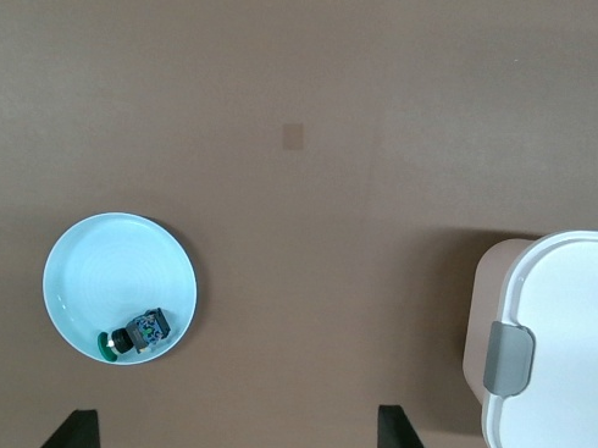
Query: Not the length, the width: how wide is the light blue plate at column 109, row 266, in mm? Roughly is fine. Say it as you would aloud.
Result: One hundred eighty-seven millimetres.
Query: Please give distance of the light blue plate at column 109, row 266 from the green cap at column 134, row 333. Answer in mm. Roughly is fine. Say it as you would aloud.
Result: Eighty-eight millimetres.
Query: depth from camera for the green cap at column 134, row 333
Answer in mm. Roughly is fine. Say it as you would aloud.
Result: Five hundred fifty-four millimetres.
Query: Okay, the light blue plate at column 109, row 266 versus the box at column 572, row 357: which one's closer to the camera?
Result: The box.
